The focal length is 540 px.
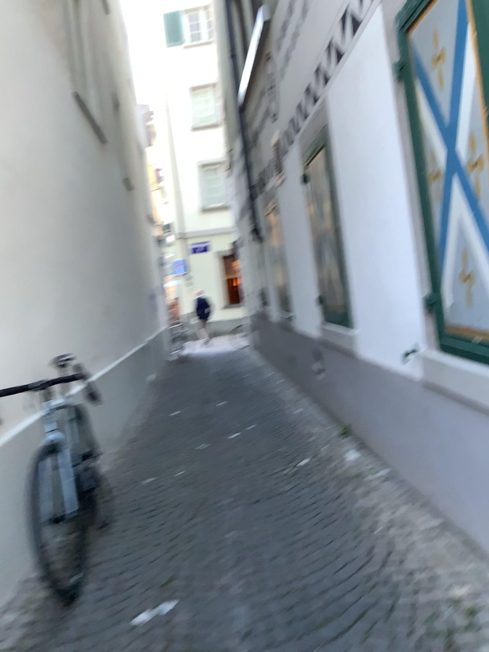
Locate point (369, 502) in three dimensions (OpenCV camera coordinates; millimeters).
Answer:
(717, 1042, 3086)

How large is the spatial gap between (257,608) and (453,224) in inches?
69.3

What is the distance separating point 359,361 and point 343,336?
0.39 meters

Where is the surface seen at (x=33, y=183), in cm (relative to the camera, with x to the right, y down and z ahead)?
(-141, -91, 362)

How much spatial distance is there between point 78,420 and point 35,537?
1.18 meters

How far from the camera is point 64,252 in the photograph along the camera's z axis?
4.27 metres

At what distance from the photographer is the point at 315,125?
4.22m

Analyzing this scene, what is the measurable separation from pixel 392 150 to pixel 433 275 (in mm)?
676

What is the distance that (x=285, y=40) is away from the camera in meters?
4.71

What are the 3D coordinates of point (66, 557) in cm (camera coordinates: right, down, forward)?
(-87, 117, 266)

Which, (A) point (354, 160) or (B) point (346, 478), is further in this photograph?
(B) point (346, 478)

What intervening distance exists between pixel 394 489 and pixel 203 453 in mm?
1849

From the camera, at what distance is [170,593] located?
2.44 meters

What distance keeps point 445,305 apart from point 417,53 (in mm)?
1051

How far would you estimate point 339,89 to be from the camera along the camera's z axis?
11.3ft

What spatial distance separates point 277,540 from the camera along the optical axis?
2.82 meters

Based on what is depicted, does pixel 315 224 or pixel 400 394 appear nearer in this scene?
pixel 400 394

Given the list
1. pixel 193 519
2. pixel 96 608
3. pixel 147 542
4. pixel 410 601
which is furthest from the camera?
pixel 193 519

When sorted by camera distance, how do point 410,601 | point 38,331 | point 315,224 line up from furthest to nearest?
point 315,224 → point 38,331 → point 410,601

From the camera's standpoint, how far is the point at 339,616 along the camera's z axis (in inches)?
82.6

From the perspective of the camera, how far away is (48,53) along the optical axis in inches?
179

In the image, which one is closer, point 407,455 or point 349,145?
point 407,455

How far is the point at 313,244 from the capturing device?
4707 mm
